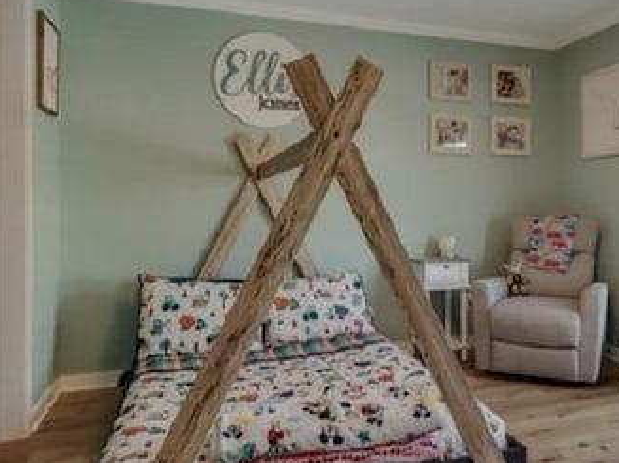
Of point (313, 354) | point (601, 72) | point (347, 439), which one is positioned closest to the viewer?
point (347, 439)

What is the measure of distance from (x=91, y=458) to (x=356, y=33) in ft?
9.27

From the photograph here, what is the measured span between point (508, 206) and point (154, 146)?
95.4 inches

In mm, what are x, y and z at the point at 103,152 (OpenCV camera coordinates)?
(-1138, -457, 3617)

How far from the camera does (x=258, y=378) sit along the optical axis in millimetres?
2657

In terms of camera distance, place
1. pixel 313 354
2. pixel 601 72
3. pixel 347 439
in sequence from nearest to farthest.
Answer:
pixel 347 439 < pixel 313 354 < pixel 601 72

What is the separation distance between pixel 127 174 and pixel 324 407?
2156 millimetres

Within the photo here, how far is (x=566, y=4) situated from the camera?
11.2ft

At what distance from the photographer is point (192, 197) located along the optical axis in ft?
12.1

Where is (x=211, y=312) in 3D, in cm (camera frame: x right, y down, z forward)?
(-49, 43, 327)

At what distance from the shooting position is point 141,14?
362cm

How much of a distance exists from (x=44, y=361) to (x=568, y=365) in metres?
2.78

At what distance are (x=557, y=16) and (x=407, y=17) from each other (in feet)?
3.26

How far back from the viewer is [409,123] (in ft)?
13.0

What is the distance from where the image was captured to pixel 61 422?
308cm

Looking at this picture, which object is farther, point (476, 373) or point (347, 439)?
point (476, 373)

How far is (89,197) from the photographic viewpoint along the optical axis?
3608mm

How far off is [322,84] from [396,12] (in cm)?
223

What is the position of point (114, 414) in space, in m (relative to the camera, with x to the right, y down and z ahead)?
(-0.92, 0.90, 3.11)

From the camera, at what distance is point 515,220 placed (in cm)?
408

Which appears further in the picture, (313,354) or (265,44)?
(265,44)

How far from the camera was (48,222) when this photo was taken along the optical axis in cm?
328

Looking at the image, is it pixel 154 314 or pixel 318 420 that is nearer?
pixel 318 420
